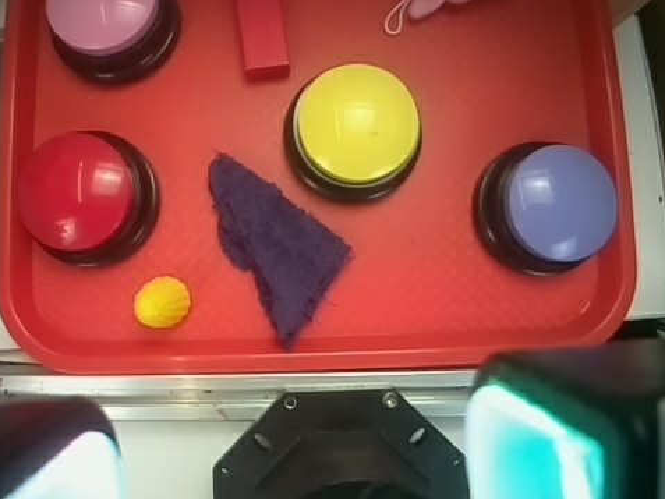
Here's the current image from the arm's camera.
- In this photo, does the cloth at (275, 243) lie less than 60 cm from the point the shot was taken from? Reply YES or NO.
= YES
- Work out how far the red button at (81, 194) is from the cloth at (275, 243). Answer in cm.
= 11.7
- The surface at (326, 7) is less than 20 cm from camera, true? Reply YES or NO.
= NO
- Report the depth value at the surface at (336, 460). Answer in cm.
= 22.8
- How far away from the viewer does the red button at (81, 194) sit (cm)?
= 25.5
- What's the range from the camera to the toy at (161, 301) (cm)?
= 25.7
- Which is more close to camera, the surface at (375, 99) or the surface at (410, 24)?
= surface at (375, 99)
